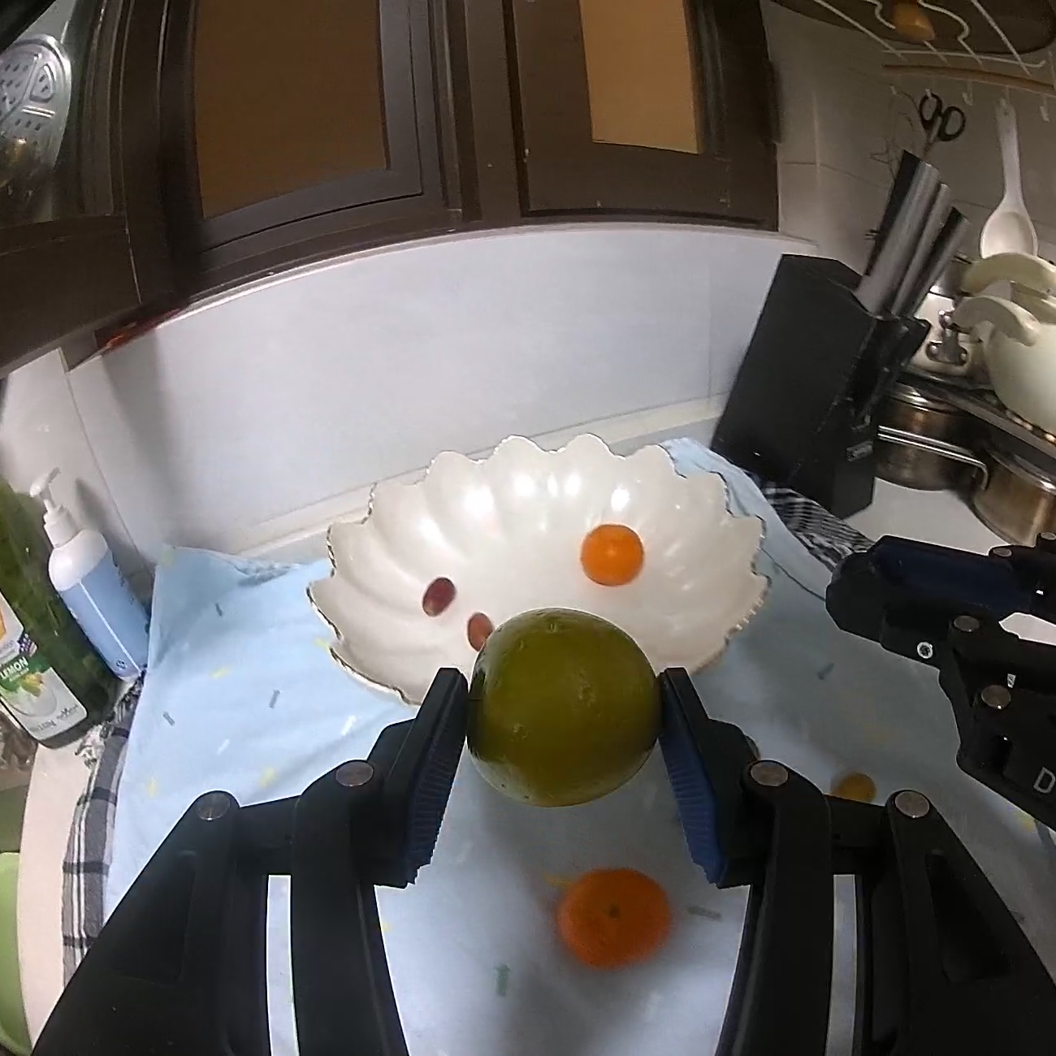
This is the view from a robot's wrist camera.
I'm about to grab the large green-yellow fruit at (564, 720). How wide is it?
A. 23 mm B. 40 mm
B. 40 mm
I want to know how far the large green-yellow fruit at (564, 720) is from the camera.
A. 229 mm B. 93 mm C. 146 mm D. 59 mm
B. 93 mm
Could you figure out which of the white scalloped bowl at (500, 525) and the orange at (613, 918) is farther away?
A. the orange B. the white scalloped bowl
B. the white scalloped bowl
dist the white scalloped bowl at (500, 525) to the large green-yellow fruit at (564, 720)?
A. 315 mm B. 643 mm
A. 315 mm
